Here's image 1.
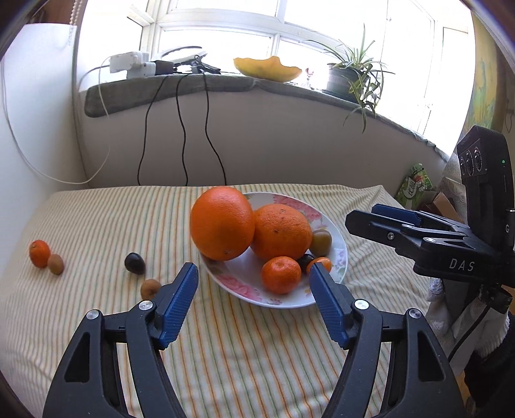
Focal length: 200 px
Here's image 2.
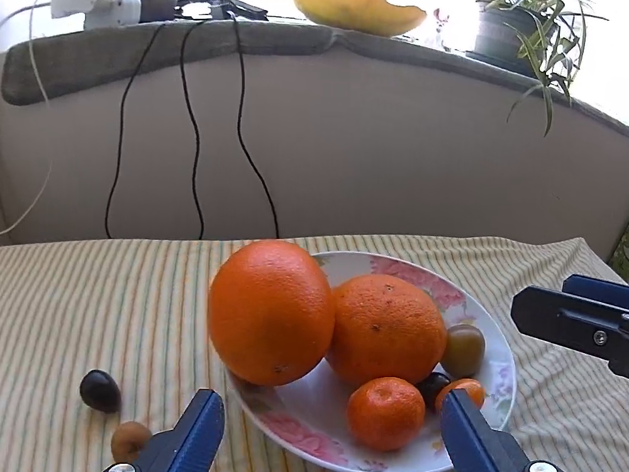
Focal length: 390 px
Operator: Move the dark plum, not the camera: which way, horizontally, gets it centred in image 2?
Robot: Right
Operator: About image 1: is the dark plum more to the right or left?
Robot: Left
